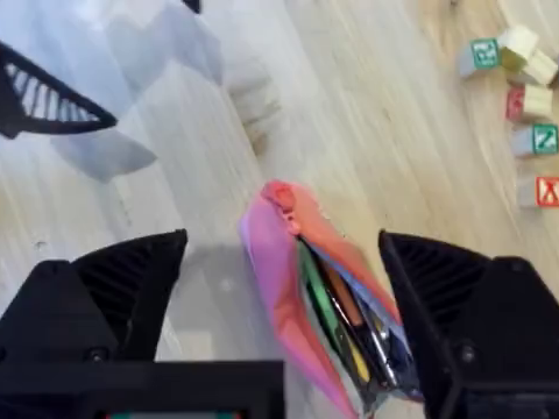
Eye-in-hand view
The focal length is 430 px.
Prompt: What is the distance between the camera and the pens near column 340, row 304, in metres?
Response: I'd say 0.384 metres.

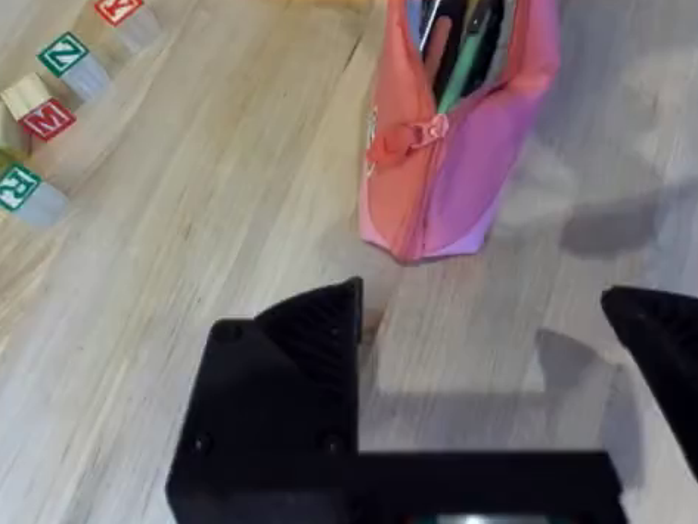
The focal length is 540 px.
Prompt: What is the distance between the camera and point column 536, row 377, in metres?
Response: I'd say 0.310 metres.

